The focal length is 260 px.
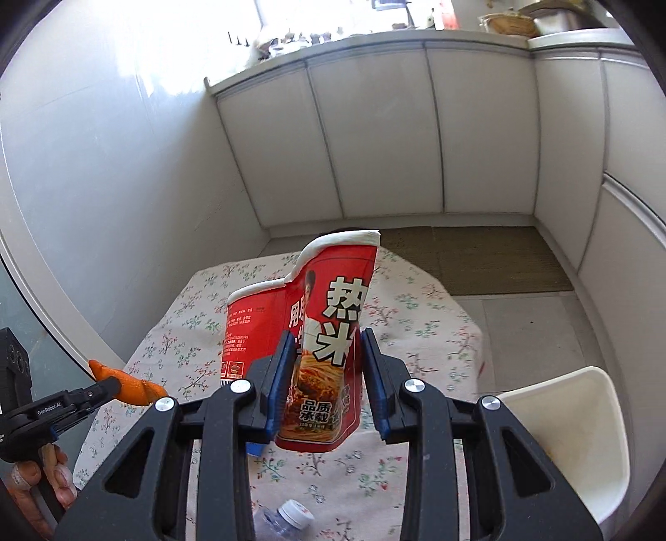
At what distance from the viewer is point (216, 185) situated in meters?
0.897

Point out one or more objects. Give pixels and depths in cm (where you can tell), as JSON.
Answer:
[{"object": "peel", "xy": [137, 387]}, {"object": "crushed red instant-noodle cup", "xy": [329, 333], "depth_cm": 9.5}, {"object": "white plastic bin", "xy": [583, 441]}, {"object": "brown mat", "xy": [479, 258], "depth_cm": 74.8}, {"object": "clear plastic bottle", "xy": [287, 516]}]

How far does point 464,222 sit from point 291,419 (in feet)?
3.350

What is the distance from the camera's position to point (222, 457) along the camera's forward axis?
46mm

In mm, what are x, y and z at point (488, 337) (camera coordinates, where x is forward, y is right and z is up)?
(532, 398, -153)

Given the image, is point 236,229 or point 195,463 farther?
point 236,229

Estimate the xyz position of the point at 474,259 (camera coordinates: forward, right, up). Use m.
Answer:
(0.752, 0.489, 0.052)

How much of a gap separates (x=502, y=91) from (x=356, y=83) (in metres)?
0.499

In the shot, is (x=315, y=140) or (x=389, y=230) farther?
(x=389, y=230)

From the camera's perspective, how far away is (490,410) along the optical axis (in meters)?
0.057

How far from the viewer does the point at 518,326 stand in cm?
51.9

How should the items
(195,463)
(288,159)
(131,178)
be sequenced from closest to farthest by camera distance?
1. (195,463)
2. (131,178)
3. (288,159)

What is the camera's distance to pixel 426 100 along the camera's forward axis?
2.118 feet

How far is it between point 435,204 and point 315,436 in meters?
0.962

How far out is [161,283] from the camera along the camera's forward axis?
684 mm

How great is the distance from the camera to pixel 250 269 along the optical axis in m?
0.507

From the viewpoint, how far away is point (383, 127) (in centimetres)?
75.0

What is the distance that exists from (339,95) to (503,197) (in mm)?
700
